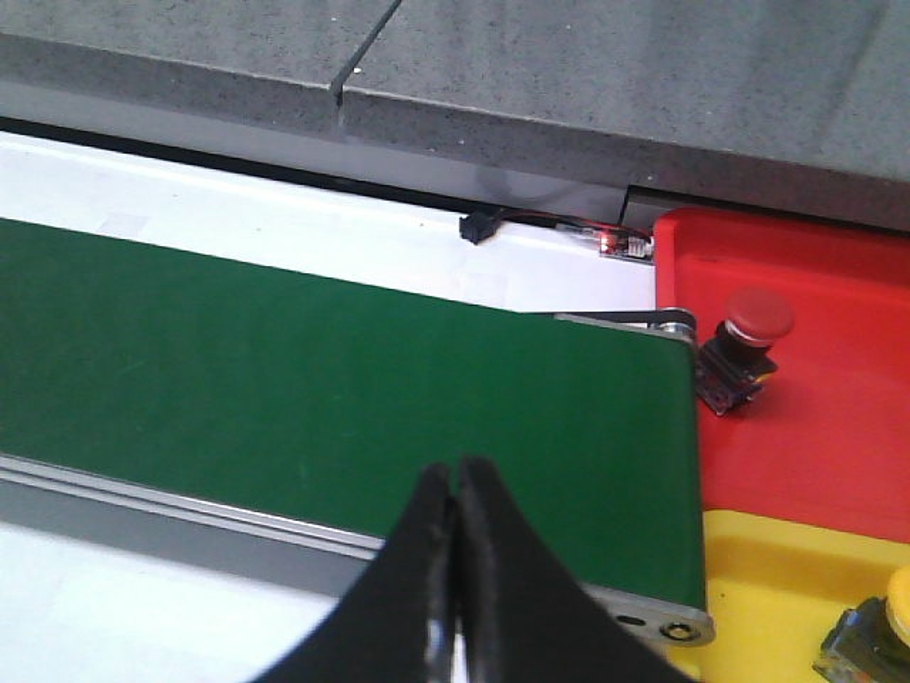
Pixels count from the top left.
distance from camera to the red button at (759, 313) (meters)? Leave out the unit. 0.39
Which is nearer to the camera, would you say: the yellow tray at (782, 576) or the red tray at (814, 454)? yellow tray
How wide does the hand have to open to take the red button at (759, 313) (meters)? Leave out the unit. 0.04
Camera-to-yellow button at (899, 586) range (meters)? Leave out the unit. 0.29
